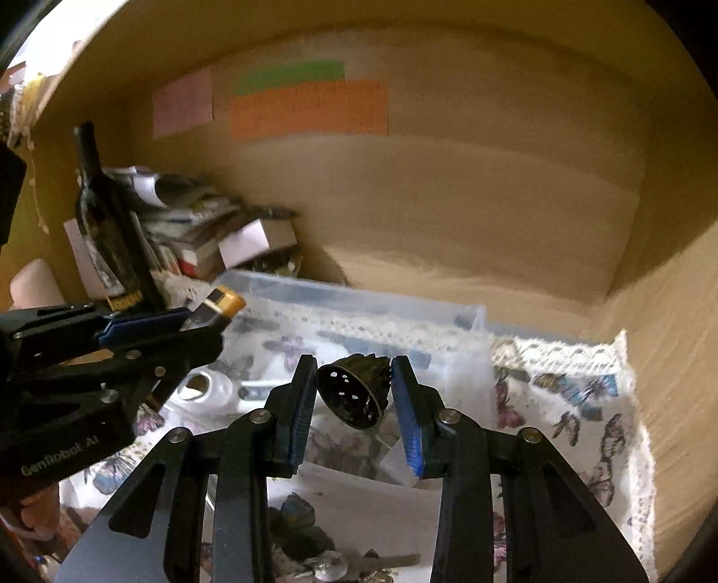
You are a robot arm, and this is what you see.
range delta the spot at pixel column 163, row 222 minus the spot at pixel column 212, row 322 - 14 cm
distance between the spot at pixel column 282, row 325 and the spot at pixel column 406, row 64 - 31 cm
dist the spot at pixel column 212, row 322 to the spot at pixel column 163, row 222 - 23 cm
